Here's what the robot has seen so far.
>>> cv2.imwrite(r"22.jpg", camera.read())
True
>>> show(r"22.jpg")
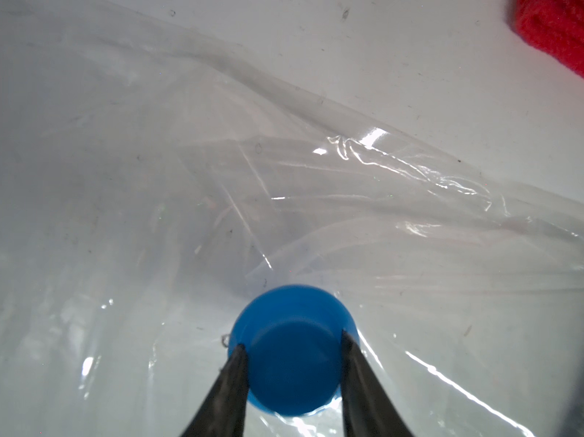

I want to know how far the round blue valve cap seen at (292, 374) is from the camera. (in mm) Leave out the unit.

84

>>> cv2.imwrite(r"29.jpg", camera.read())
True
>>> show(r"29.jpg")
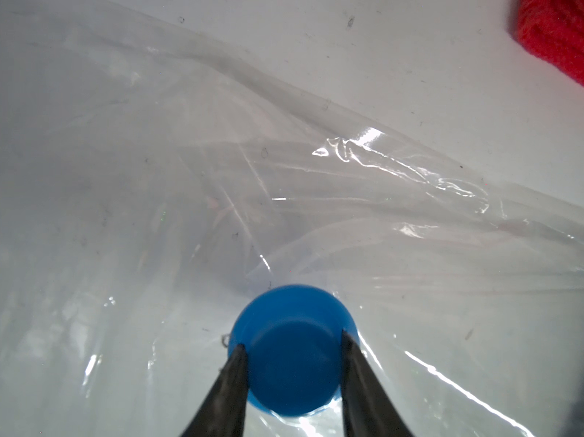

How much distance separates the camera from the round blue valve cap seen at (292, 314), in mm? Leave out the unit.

89

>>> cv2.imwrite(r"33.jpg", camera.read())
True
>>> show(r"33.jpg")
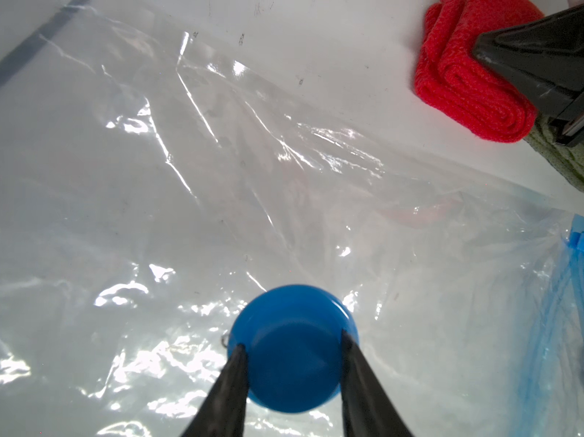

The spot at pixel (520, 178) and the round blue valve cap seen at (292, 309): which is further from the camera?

spot at pixel (520, 178)

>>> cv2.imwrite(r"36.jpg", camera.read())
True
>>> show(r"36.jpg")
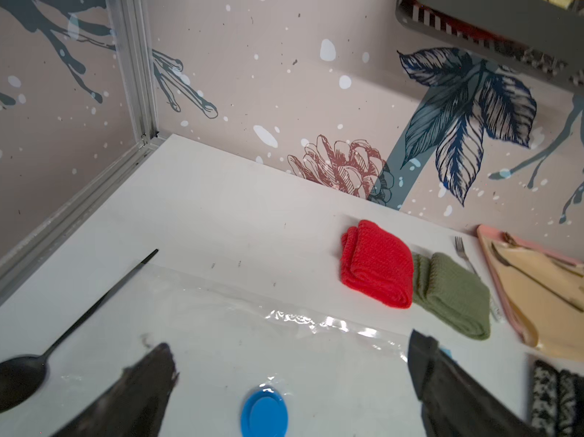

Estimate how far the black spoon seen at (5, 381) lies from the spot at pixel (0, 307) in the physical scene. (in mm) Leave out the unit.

92

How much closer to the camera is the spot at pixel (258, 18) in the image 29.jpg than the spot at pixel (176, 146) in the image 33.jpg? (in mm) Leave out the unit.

53

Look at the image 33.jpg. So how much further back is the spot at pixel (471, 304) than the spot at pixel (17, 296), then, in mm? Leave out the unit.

63

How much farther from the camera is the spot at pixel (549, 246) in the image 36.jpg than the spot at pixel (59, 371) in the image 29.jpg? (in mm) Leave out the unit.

510

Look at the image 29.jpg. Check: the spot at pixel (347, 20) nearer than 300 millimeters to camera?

Yep.

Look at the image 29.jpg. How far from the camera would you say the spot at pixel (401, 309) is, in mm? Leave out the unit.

153

